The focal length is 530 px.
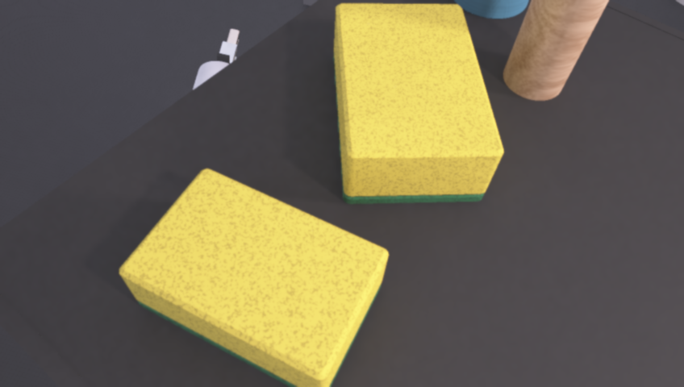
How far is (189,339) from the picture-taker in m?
0.23

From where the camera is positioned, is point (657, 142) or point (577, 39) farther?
point (657, 142)

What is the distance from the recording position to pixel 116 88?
2272 millimetres

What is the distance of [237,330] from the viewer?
0.659ft

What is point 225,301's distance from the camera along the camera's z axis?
0.21 m

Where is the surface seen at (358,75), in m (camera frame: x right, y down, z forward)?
(0.008, -0.061, 0.273)

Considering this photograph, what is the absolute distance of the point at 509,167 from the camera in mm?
296

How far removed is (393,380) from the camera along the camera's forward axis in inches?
8.91

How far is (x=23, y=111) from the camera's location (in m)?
2.17

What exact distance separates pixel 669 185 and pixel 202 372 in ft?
0.86

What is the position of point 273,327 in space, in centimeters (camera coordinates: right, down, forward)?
(-2.6, 5.1, 20.2)

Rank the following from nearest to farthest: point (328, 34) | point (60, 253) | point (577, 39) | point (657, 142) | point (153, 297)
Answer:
point (153, 297), point (60, 253), point (577, 39), point (657, 142), point (328, 34)

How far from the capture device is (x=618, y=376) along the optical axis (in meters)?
0.23

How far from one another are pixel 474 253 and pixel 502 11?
19.0 centimetres

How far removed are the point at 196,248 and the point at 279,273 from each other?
0.04m

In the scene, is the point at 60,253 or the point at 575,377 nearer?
the point at 575,377

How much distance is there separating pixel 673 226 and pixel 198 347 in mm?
245

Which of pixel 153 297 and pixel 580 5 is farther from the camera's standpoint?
pixel 580 5

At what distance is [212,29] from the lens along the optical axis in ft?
8.27

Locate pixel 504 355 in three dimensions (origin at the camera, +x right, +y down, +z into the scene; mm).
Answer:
(72, 72, 235)

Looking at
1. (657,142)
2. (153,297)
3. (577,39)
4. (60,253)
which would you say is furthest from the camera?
(657,142)

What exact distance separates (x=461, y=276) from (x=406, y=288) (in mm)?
28

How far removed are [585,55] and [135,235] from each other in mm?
300
